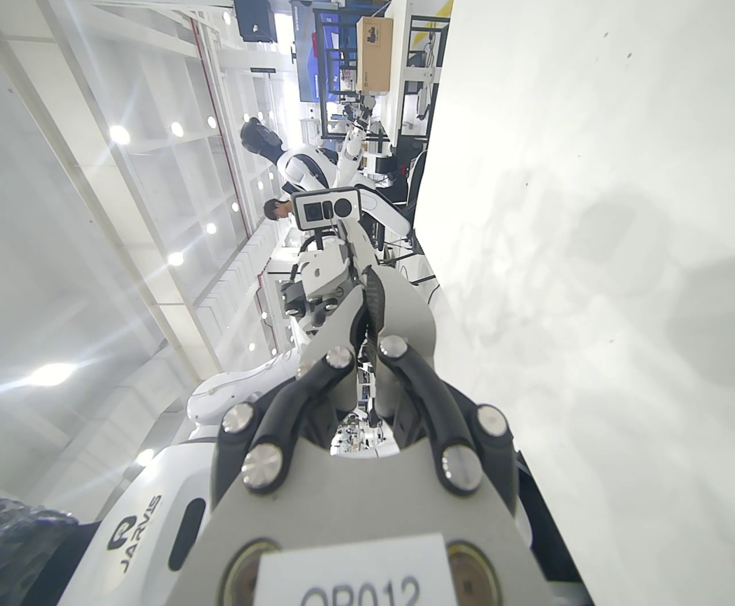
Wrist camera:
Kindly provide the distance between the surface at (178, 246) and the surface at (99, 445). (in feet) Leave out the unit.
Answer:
9.0
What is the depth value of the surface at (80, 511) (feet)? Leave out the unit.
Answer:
8.1
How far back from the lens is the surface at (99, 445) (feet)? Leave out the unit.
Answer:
9.0
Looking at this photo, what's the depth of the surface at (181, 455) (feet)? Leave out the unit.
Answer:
1.3
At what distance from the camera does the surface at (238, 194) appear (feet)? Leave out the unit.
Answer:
16.6
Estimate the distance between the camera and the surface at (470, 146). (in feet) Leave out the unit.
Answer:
1.1
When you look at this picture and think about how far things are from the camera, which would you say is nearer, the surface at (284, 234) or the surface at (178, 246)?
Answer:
surface at (178, 246)
